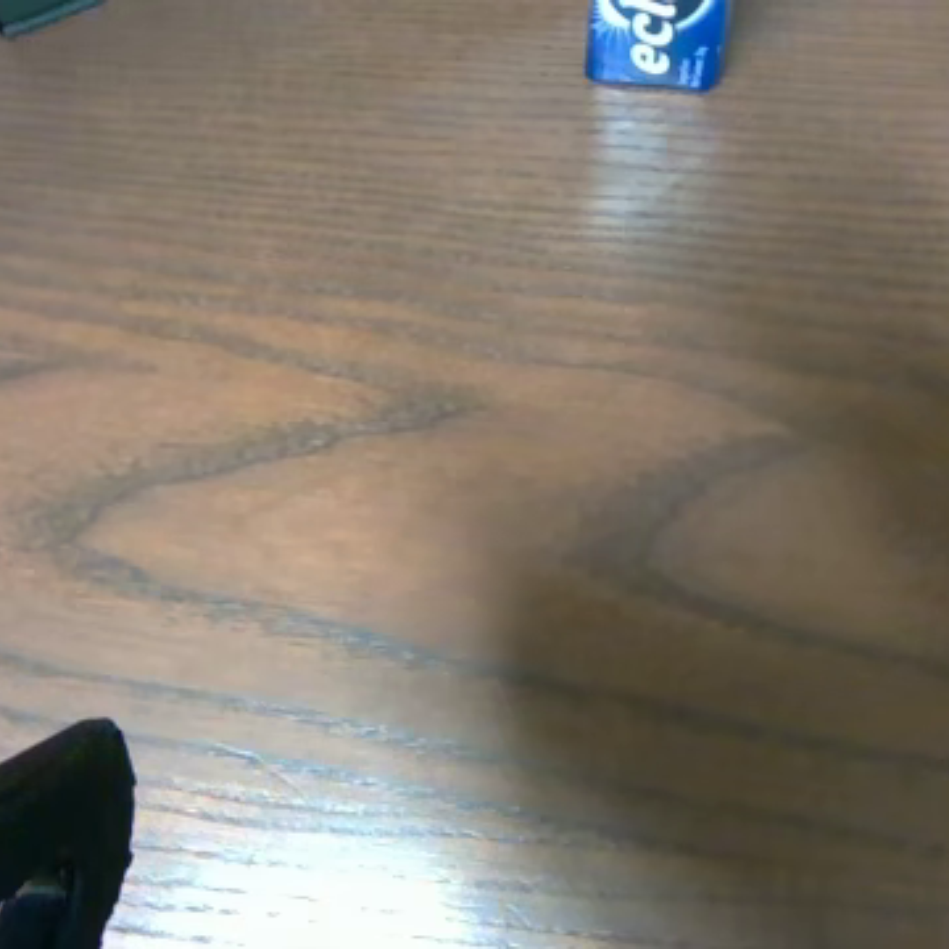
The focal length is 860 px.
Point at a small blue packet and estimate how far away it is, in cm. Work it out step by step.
Pixel: (631, 54)
Edge pixels: (589, 46), (726, 46)
Apparent size = 726 - 589 = 137 px
True size ≈ 3.7 cm
Distance = focal length * true size / apparent size = 860 * 3.7 / 137 = 23.2 cm
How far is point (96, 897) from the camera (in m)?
0.091
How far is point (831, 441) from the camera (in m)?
0.207
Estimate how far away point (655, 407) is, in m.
0.213
